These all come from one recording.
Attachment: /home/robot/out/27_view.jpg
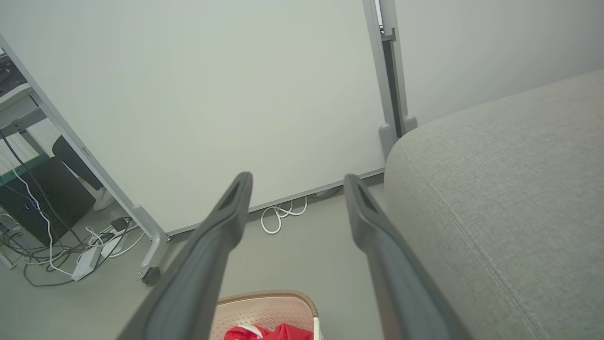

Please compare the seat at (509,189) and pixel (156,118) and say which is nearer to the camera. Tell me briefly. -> the seat at (509,189)
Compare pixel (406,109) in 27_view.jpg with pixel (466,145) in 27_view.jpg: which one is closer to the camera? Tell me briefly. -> Pixel (466,145) in 27_view.jpg, by the look of it.
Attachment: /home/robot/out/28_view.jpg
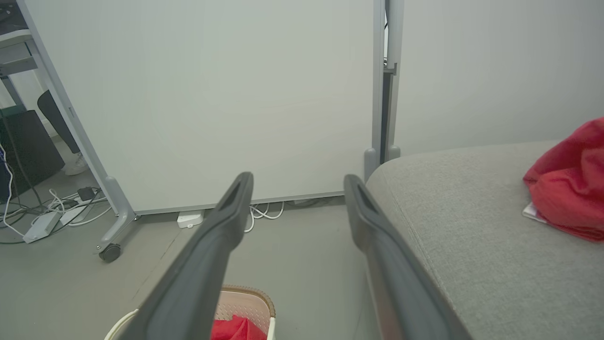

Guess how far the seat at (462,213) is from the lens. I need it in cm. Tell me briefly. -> Approximately 29 cm.
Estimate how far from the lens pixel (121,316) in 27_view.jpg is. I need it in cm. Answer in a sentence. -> The depth is 76 cm.
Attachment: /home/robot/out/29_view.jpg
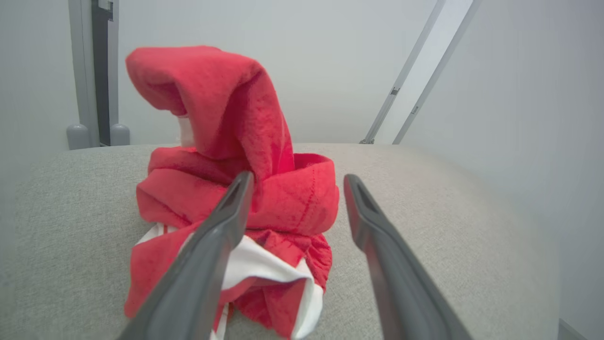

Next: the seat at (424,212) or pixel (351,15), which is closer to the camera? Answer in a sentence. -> The closer one is the seat at (424,212).
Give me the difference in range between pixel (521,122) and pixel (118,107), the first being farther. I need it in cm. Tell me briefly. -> Roughly 17 cm farther from the camera.
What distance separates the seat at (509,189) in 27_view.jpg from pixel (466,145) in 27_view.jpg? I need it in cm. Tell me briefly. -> Just about 10 cm.
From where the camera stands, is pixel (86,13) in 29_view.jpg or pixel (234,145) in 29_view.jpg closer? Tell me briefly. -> Pixel (234,145) in 29_view.jpg, I think.
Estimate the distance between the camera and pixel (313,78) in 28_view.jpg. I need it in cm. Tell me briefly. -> Close to 68 cm.
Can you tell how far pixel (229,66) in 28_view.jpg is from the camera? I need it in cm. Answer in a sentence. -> I'd say 67 cm.
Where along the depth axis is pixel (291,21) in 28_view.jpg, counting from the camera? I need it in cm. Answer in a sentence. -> I'd say 61 cm.
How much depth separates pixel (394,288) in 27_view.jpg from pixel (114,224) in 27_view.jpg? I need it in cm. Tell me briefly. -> Looks like 120 cm.
